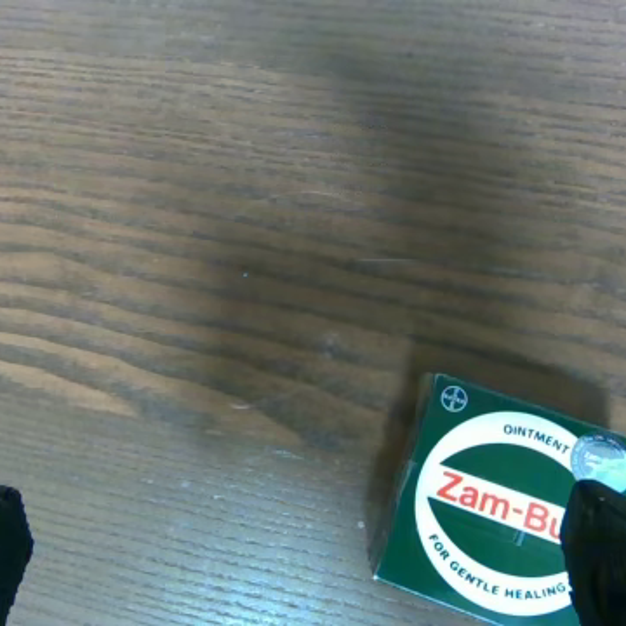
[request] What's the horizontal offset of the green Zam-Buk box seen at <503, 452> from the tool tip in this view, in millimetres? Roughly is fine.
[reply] 65 to the right
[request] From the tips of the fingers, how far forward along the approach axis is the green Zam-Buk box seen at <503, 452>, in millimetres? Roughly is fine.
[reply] 57
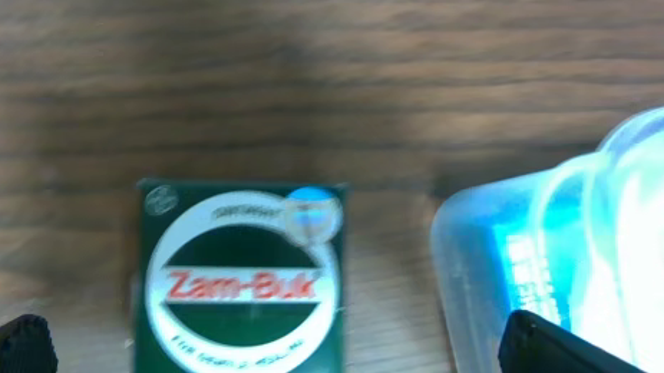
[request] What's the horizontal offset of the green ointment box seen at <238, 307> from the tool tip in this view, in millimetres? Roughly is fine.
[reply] 7 to the left
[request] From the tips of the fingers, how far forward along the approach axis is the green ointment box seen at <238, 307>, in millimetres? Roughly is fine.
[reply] 35
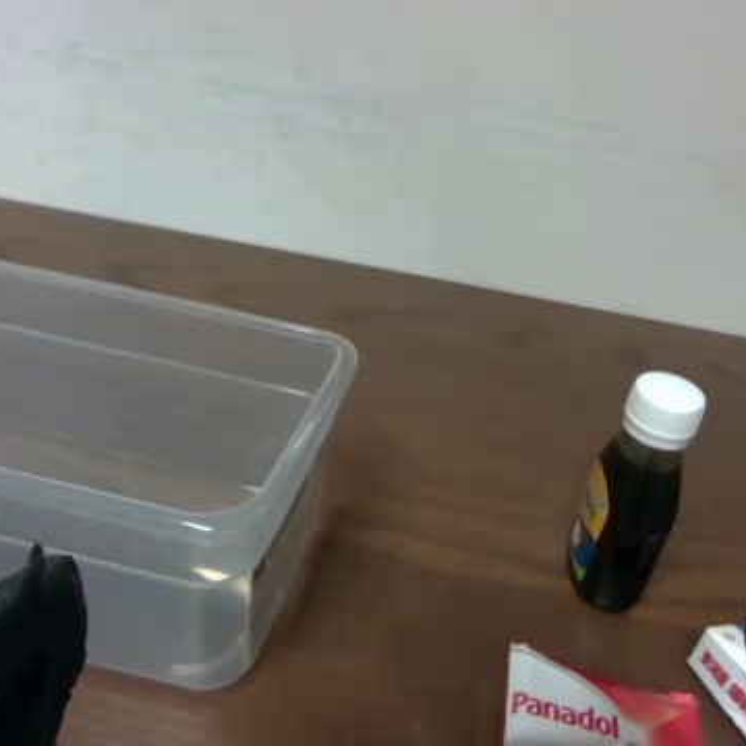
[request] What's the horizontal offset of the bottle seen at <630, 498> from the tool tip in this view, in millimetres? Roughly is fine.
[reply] 91 to the right
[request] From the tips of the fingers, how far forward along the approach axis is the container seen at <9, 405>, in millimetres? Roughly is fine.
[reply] 238
